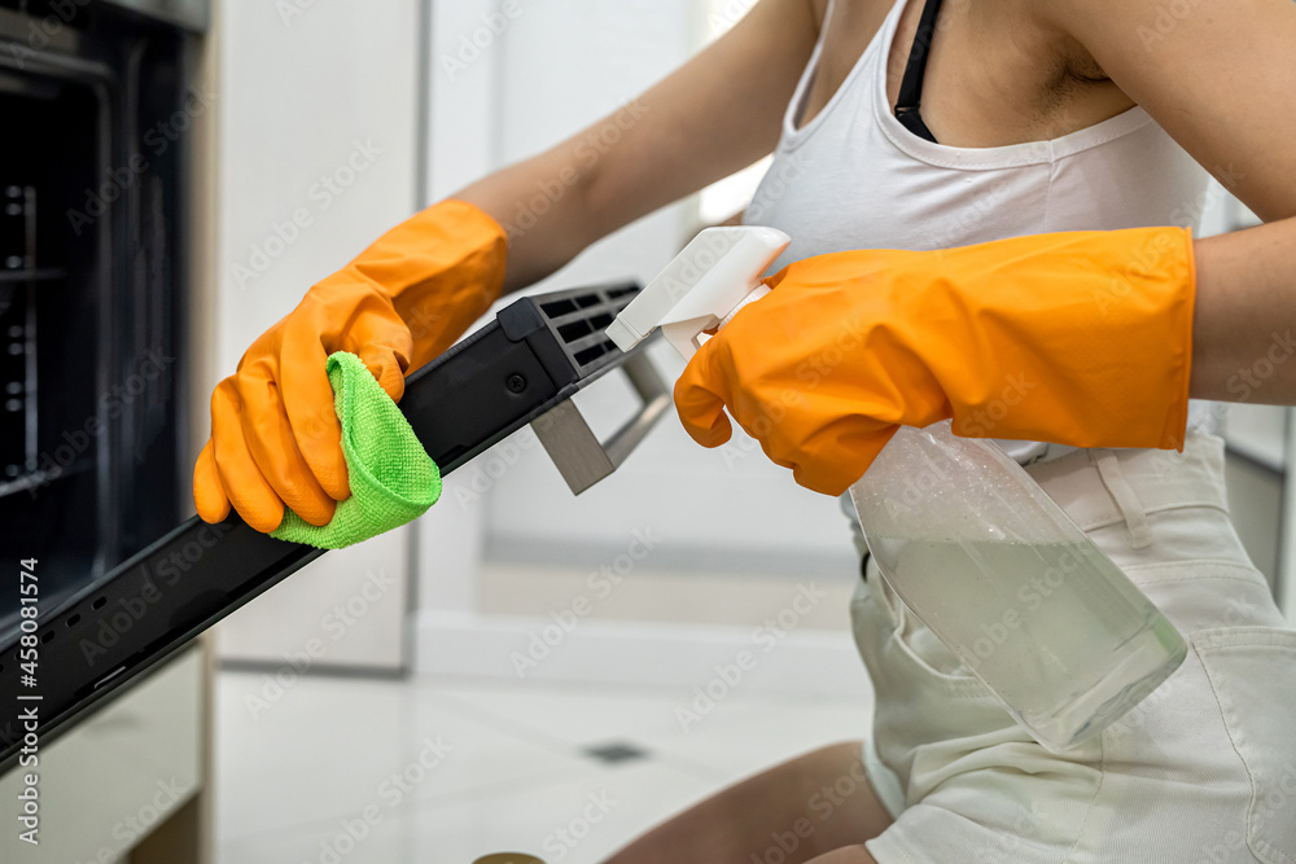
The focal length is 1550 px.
Operator: Between the orange rubber glove @ <955, 349> and the white spray nozzle @ <701, 286>, how far is it, in centimetres? Write numbers in words.
Robot: eleven centimetres
Operator: how far between the spray bottle @ <958, 534> and the spot at pixel <970, 228>
In centimetres, please. Write numbers in words.
Robot: fifteen centimetres
Operator: How far do you reckon the spot at pixel <1025, 406> is from the green microfiber cloth @ <368, 465>, in centimetres? Write numbers in words.
Robot: twenty-six centimetres
